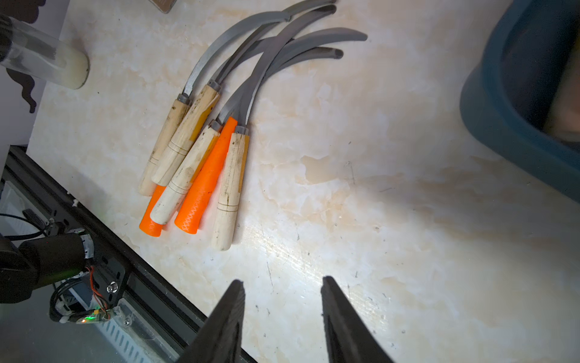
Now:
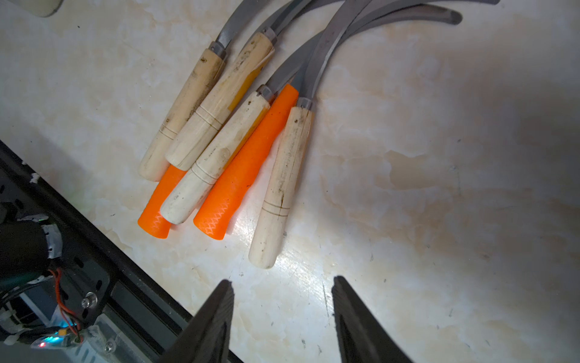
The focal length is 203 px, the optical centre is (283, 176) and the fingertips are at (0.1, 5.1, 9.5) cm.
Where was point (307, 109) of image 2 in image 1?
[241, 134]
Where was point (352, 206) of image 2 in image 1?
[282, 200]
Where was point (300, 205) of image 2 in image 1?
[246, 202]
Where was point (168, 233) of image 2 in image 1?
[160, 232]
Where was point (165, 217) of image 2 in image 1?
[153, 220]
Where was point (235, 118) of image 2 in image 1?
[195, 145]
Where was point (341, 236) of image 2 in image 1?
[276, 223]
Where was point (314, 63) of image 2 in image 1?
[245, 99]
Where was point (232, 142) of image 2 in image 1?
[193, 163]
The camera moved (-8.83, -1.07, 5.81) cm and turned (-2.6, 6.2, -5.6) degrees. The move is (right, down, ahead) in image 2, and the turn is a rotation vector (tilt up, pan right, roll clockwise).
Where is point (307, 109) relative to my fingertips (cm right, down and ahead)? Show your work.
Match in image 1: (241, 134)
Lens distortion: small
Corrected for the turn = (241, 134) rotated by (2.6, -6.2, 5.6) degrees = (222, 118)
Shift in x = 222 - 307 = -85 px
Pixels from centre = 222 - 283 = -61 px
Depth = (focal length * move right - pixels from centre * move ahead) / shift = (203 * (-8.83) - (-61) * 5.81) / (-85) = (-1792.49 - (-354.41)) / (-85) = -1438.08 / (-85) = 16.9 cm
Right of the camera: about 2.0 cm
Down from the camera: about -5.2 cm
Offset = (right, down, depth) - fingertips = (2.0, -5.2, 16.9) - (0.1, 5.1, 9.5) = (1.9, -10.3, 7.4) cm
Would closing now pinch that exact spot? no
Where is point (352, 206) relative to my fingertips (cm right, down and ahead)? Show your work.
Match in image 1: (282, 200)
Lens distortion: small
Corrected for the turn = (282, 200) rotated by (2.6, -6.2, 5.6) degrees = (258, 190)
Shift in x = 258 - 352 = -94 px
Pixels from centre = 258 - 283 = -25 px
Depth = (focal length * move right - pixels from centre * move ahead) / shift = (203 * (-8.83) - (-25) * 5.81) / (-94) = (-1792.49 - (-145.25)) / (-94) = -1647.24 / (-94) = 17.5 cm
Right of the camera: about 5.9 cm
Down from the camera: about 2.4 cm
Offset = (right, down, depth) - fingertips = (5.9, 2.4, 17.5) - (0.1, 5.1, 9.5) = (5.8, -2.7, 8.0) cm
Would closing now pinch that exact spot? no
